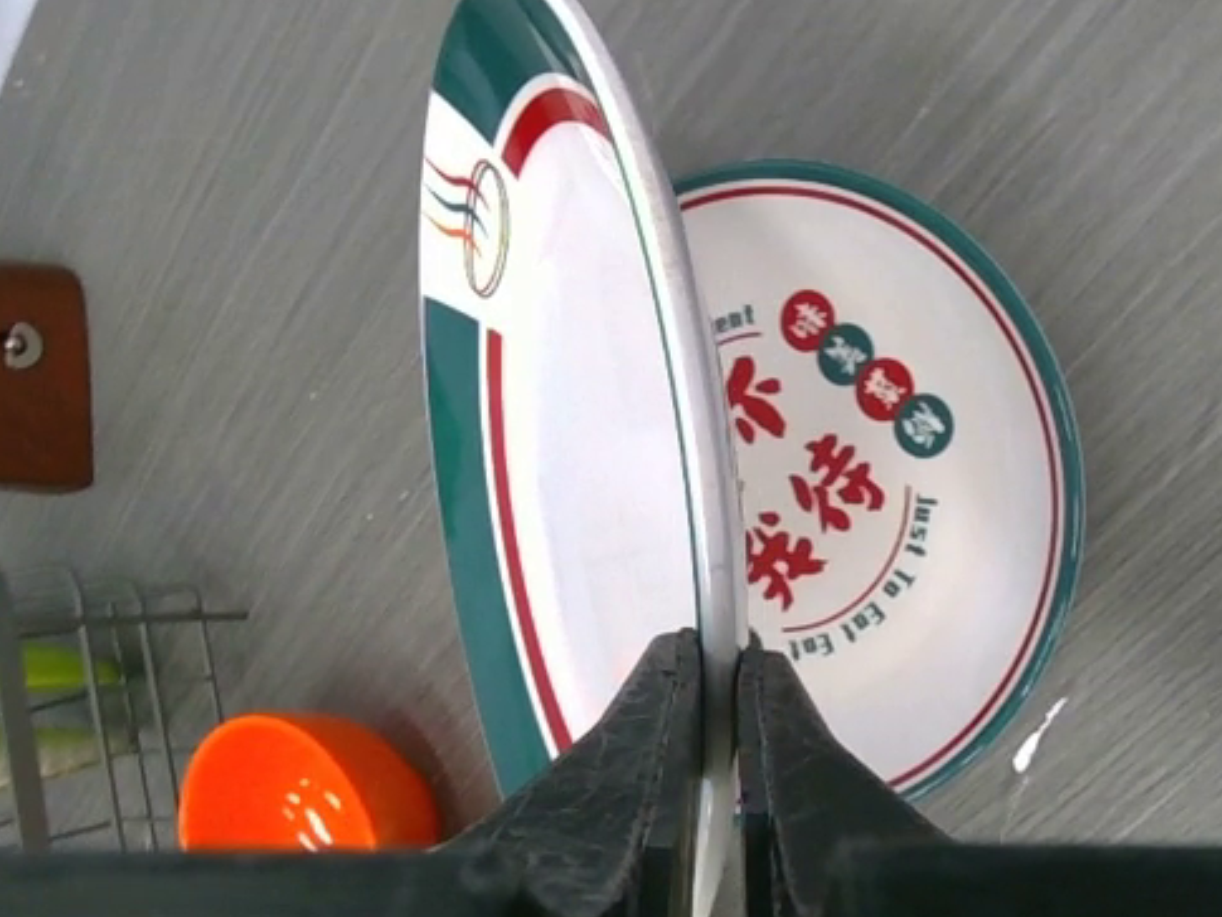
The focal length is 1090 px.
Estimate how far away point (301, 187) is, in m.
0.443
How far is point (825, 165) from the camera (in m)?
0.309
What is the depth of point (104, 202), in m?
0.508
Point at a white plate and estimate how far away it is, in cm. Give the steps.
Pixel: (900, 414)
Edges: (854, 174), (953, 770)
Apparent size = √((953 − 854)² + (770 − 174)²) = 604 px
Real size ≈ 17.0 cm
Depth = focal length × real size / apparent size = 1090 × 17.0 / 604 = 30.7 cm
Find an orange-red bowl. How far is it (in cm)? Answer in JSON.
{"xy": [359, 792], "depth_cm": 37.4}
